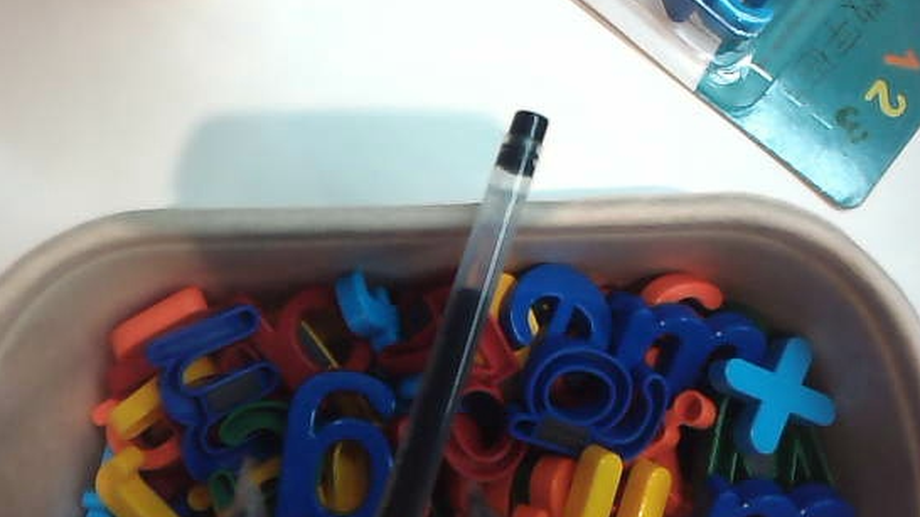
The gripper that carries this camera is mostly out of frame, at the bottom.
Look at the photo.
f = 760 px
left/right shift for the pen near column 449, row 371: 1.1 centimetres to the right.
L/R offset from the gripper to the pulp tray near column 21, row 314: 7.0 centimetres to the left.
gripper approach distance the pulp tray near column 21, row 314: 5.0 centimetres.
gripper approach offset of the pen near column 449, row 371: 3.7 centimetres.
